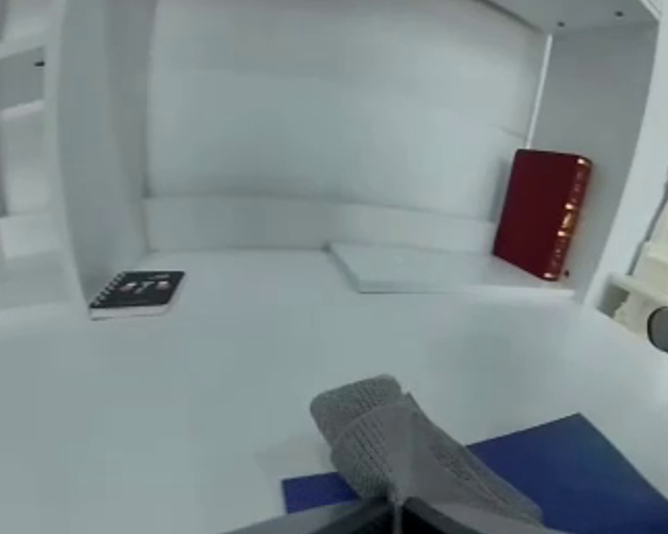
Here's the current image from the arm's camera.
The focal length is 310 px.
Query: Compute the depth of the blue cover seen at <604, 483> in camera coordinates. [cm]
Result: 11.0cm.
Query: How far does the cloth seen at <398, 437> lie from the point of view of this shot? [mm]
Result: 106mm.
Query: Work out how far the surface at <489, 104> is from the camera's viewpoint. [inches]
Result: 22.1in.
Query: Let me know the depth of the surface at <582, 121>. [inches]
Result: 17.9in.
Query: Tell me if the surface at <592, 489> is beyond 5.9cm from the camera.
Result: Yes.
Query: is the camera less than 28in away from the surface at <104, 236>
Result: Yes.
